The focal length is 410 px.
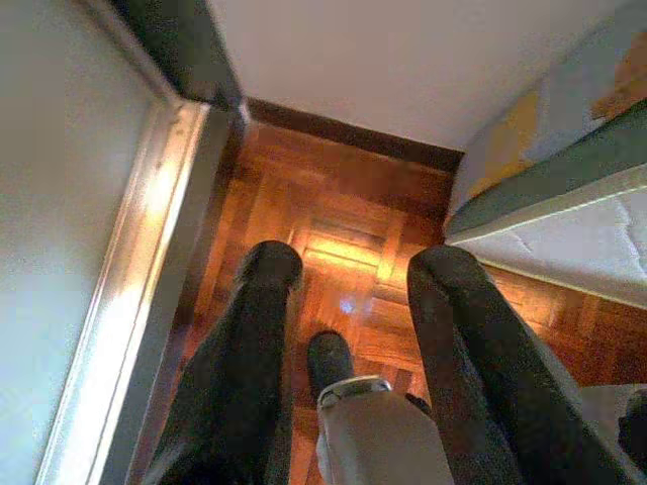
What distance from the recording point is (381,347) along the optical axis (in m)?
0.653

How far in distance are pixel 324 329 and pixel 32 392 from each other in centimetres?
37.9

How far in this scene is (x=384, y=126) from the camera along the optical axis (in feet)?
1.966

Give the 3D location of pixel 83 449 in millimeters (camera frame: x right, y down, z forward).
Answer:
(-299, 256, 505)

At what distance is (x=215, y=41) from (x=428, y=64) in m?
0.231

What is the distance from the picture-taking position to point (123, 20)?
0.396 m

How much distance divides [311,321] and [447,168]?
0.330 metres

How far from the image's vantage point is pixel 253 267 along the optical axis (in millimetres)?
91

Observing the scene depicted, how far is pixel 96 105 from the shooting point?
407 mm

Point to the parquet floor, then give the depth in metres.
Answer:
(343, 218), 0.669 metres

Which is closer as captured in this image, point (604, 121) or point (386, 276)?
point (604, 121)

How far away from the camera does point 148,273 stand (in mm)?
535

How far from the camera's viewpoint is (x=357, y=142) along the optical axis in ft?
2.179

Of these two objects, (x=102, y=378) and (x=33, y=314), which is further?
(x=102, y=378)

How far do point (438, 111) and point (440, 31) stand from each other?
151 mm

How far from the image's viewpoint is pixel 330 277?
26.05 inches

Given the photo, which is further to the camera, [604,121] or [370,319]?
[370,319]

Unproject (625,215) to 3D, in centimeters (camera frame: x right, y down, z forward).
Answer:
(19.1, -1.7, 26.0)
